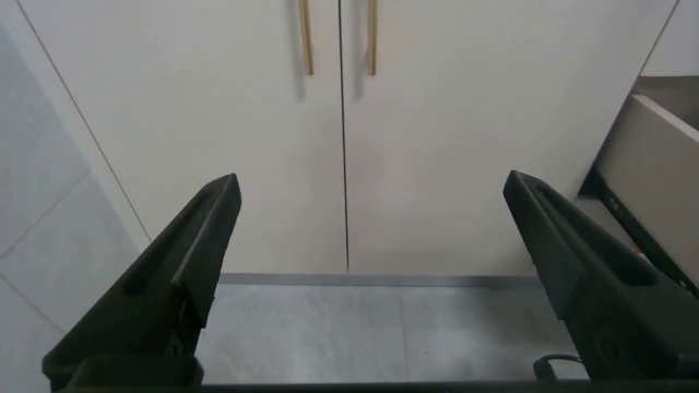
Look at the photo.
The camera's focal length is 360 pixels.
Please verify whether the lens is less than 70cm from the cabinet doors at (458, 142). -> Yes.
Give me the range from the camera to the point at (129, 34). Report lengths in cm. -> 46.8cm.
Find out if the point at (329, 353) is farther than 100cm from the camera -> No.
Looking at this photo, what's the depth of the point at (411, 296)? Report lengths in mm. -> 890mm.
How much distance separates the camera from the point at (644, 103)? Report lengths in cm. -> 50.5cm.
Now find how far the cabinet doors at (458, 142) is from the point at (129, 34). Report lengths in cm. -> 49.0cm.
